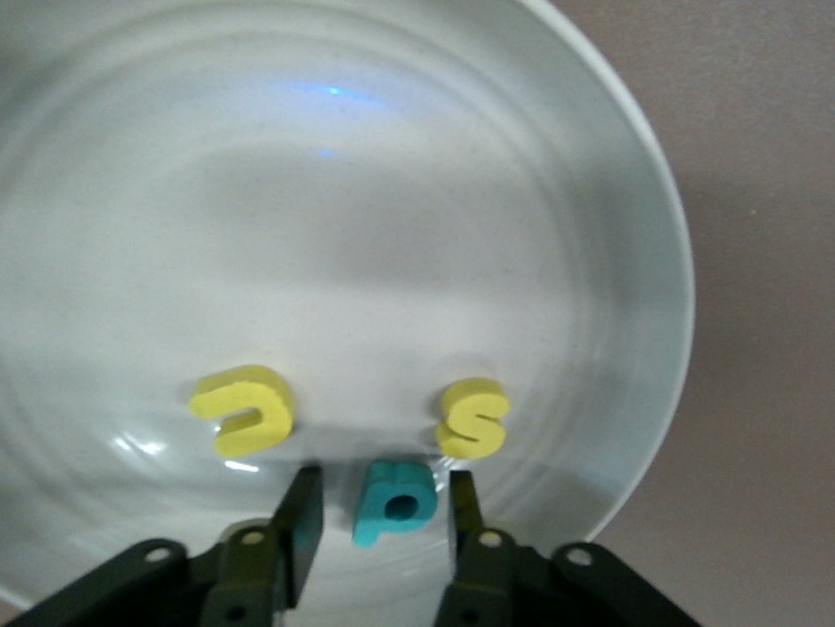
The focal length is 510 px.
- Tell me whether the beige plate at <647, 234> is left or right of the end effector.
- Right.
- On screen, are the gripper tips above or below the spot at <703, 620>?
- Above.
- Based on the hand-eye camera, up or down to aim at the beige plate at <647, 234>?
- Up.
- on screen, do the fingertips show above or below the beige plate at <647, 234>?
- Below.
